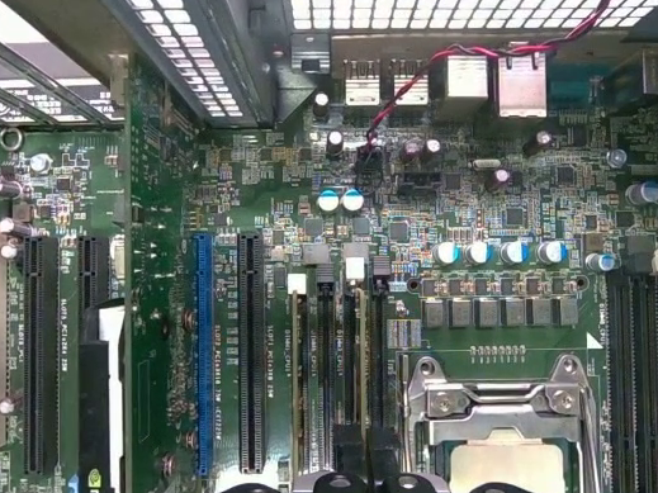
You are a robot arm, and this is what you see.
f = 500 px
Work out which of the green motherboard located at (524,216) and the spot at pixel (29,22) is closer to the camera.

The spot at pixel (29,22).

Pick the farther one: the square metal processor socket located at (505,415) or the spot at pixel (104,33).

The square metal processor socket located at (505,415).

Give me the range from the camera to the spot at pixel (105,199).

~19.9 centimeters.

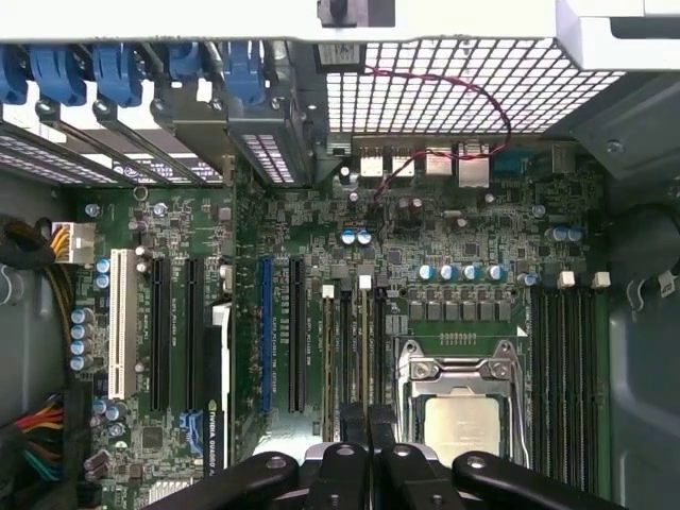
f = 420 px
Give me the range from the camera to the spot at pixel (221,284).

~25.1 centimeters.

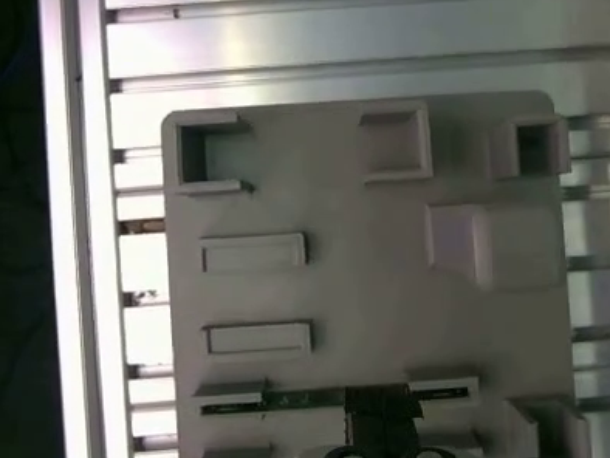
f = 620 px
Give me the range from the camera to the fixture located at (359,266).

~33.5 centimeters.

